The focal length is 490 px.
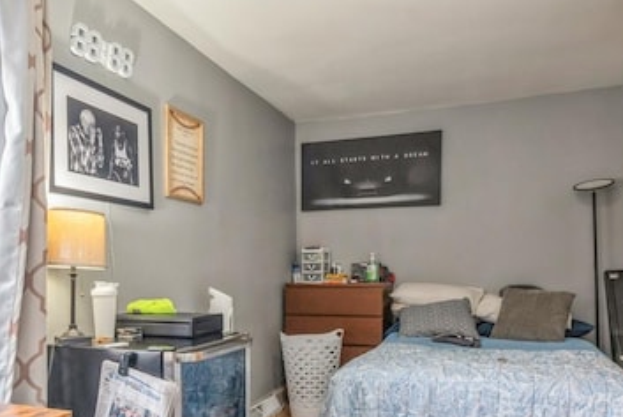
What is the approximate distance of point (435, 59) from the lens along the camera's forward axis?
321 centimetres

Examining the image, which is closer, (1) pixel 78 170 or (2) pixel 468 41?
(1) pixel 78 170

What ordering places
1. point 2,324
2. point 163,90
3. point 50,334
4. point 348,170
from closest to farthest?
point 2,324, point 50,334, point 163,90, point 348,170

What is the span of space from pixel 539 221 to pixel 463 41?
5.36ft

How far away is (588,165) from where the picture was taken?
3.81 meters

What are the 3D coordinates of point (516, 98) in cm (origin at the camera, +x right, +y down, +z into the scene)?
(156, -83, 400)

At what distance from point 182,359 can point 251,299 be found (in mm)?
1806

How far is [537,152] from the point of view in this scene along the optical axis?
3922 mm

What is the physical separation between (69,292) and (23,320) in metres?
0.36

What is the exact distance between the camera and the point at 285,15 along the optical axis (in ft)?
8.45

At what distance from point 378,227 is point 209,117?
1839mm

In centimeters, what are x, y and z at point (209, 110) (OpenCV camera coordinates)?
(-63, -58, 301)

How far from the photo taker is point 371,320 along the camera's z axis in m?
3.66

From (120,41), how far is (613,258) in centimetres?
356

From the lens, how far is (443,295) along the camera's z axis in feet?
12.0

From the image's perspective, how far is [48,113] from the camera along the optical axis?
1.74 meters

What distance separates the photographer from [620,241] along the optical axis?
3.71m

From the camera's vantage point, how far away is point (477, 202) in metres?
4.02

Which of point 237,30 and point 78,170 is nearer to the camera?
point 78,170

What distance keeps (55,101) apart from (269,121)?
216 centimetres

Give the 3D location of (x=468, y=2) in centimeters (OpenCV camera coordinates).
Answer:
(75, -99, 254)

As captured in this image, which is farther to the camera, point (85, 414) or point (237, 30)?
point (237, 30)

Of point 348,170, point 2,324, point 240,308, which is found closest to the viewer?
point 2,324
